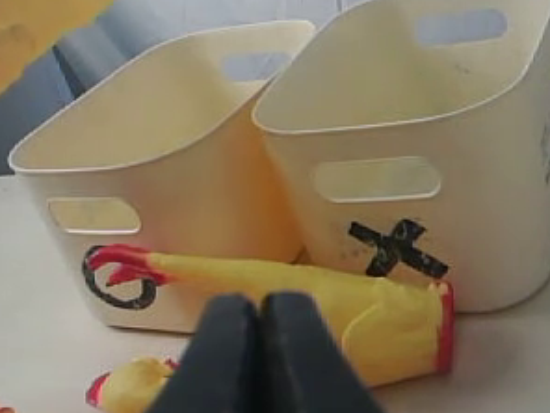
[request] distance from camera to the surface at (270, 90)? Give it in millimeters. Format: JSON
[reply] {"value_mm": 616}
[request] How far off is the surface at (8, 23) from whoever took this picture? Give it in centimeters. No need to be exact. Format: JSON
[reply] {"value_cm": 49}
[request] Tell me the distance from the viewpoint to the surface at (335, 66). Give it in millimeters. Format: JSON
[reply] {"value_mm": 703}
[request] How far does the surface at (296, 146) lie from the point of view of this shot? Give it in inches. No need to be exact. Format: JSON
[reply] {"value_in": 22}
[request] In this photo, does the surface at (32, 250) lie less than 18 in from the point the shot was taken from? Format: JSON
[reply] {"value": false}
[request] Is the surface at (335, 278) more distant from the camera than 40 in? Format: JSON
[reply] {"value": false}
